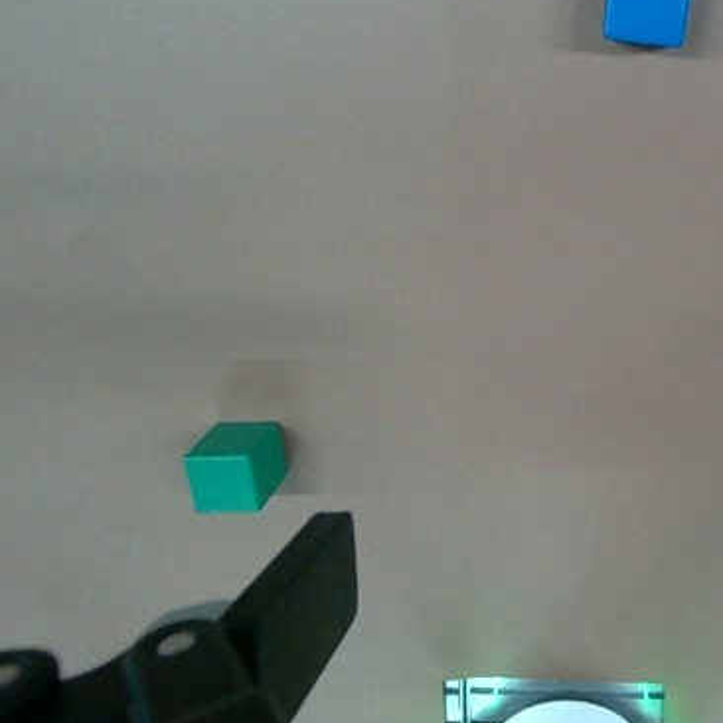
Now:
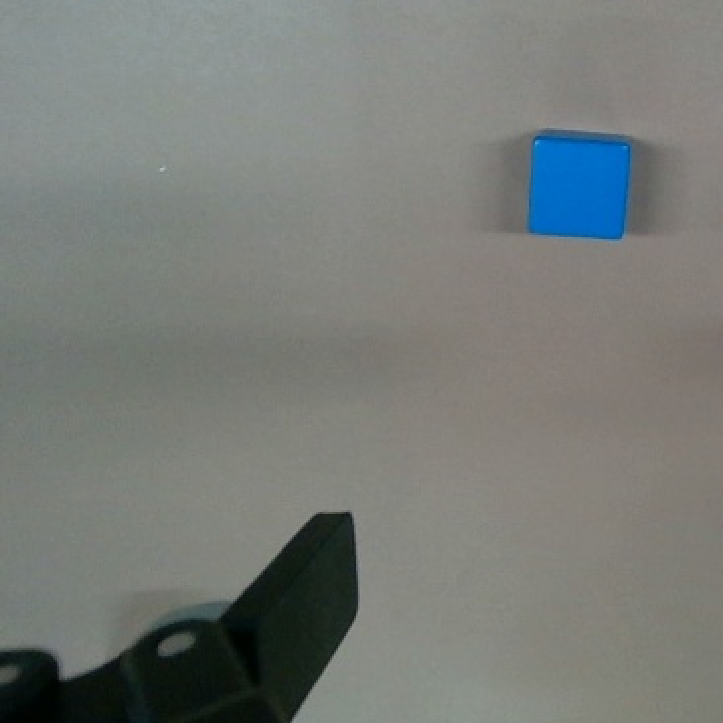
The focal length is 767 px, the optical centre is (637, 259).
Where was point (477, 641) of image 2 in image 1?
[531, 418]
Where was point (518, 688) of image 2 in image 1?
[564, 463]
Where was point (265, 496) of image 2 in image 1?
[359, 279]
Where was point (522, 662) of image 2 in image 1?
[569, 440]
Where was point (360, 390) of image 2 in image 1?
[445, 186]
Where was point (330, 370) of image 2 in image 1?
[420, 167]
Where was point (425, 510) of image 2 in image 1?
[494, 298]
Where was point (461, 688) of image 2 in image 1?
[516, 460]
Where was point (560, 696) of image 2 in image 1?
[600, 472]
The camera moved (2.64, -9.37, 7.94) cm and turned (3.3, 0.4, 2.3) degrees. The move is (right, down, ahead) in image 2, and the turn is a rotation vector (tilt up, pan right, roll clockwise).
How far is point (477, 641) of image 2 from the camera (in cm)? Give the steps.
Same point in image 1: (531, 418)
Lens distortion: small
Corrected for the turn = (531, 418) rotated by (-3.3, -0.4, -2.3) degrees = (531, 469)
Disparity in y = 469 - 641 = -172 px
Pixels from centre = 469 - 259 = 210 px
Depth = (focal length × move down - pixels from centre × move ahead) / disparity = (767 × (-9.37) - 210 × 7.94) / (-172) = (-7186.79 - 1667.4) / (-172) = -8854.19 / (-172) = 51.5 cm
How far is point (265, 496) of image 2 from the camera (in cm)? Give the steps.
Same point in image 1: (359, 279)
Lens distortion: small
Corrected for the turn = (359, 279) rotated by (-3.3, -0.4, -2.3) degrees = (354, 335)
Disparity in y = 335 - 496 = -161 px
Pixels from centre = 335 - 259 = 76 px
Depth = (focal length × move down - pixels from centre × move ahead) / disparity = (767 × (-9.37) - 76 × 7.94) / (-161) = (-7186.79 - 603.44) / (-161) = -7790.23 / (-161) = 48.4 cm
